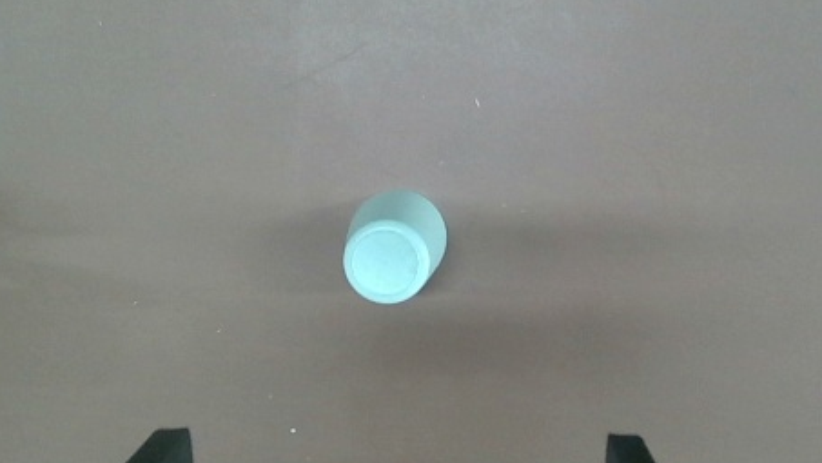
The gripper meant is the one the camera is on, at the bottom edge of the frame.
How far is the light blue cup displaced sideways from the gripper fingers in cm? Return JSON. Count right as positive.
Answer:
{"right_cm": -2.2}
What's the approach-axis offset to the light blue cup from the fingertips in cm? Return JSON.
Answer:
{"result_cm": 29.4}
